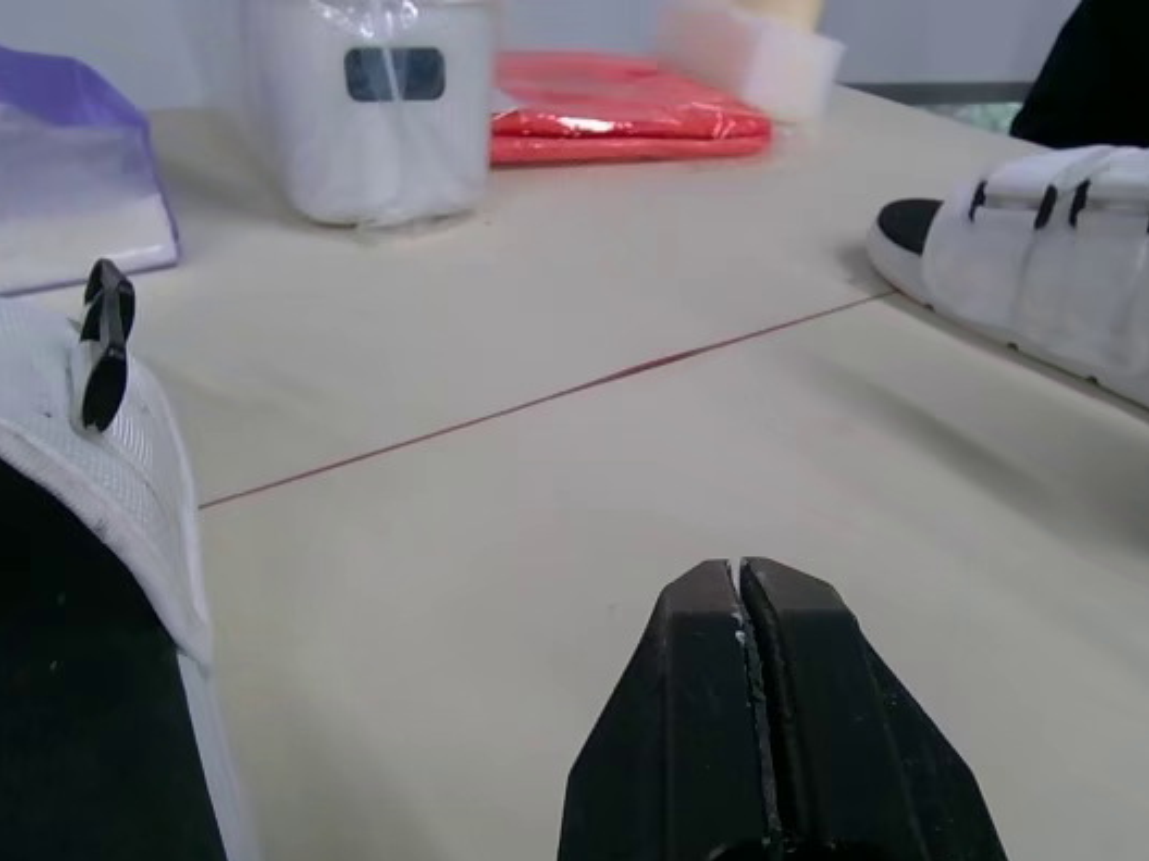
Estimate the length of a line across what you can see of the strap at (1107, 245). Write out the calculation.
Real size ≈ 8.0 cm
Opposite edges: (1105, 146), (1110, 370)
Size in the image = √((1110 − 1105)² + (370 − 146)²) = 224 px
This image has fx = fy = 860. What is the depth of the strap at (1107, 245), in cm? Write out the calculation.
Depth = focal length × real size ÷ size in the image = 860 × 8.0 ÷ 224 = 30.7 cm
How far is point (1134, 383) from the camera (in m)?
0.302
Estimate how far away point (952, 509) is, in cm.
23.9
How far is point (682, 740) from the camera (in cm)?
6.4
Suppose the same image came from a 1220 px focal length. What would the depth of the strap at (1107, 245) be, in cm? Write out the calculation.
Depth = focal length × real size ÷ size in the image = 1220 × 8.0 ÷ 224 = 43.6 cm
